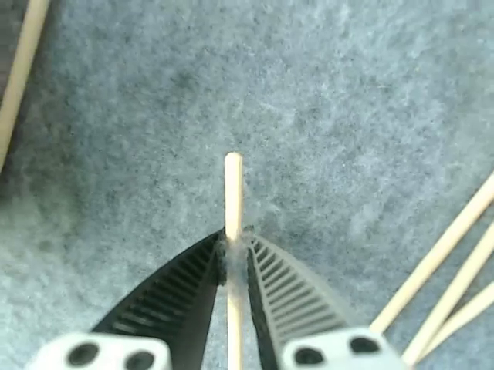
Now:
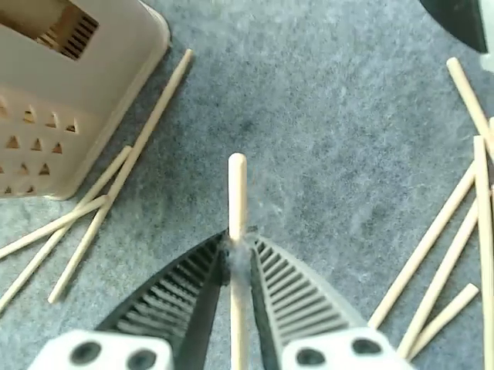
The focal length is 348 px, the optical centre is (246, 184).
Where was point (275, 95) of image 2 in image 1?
[228, 22]
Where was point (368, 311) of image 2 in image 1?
[367, 317]
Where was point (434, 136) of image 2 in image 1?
[482, 88]
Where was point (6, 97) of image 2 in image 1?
out of view
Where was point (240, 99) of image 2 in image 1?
[165, 30]
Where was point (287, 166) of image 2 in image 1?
[254, 146]
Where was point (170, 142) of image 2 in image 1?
[59, 108]
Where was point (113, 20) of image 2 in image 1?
out of view
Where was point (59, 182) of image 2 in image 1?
out of view
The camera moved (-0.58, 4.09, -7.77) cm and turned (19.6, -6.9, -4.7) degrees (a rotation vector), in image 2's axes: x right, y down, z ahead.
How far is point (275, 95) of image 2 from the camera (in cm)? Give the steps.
In image 1: (228, 22)
Lens distortion: small
Without the rotation = (228, 22) rotated by (-19.6, 6.9, 4.7) degrees = (278, 152)
Disparity in y = 152 - 95 = 57 px
Pixels from centre = 152 - 184 = -32 px
Depth = (focal length * move down - pixels from centre * move ahead) / disparity = (348 * 4.09 - (-32) * (-7.77)) / 57 = (1423.32 - 248.64) / 57 = 1174.68 / 57 = 20.6 cm
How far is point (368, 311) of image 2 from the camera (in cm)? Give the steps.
In image 1: (367, 317)
Lens distortion: small
Without the rotation = (367, 317) rotated by (-19.6, 6.9, 4.7) degrees = (433, 512)
Disparity in y = 512 - 311 = 201 px
Pixels from centre = 512 - 184 = 328 px
Depth = (focal length * move down - pixels from centre * move ahead) / disparity = (348 * 4.09 - 328 * (-7.77)) / 201 = (1423.32 - (-2548.56)) / 201 = 3971.88 / 201 = 19.8 cm
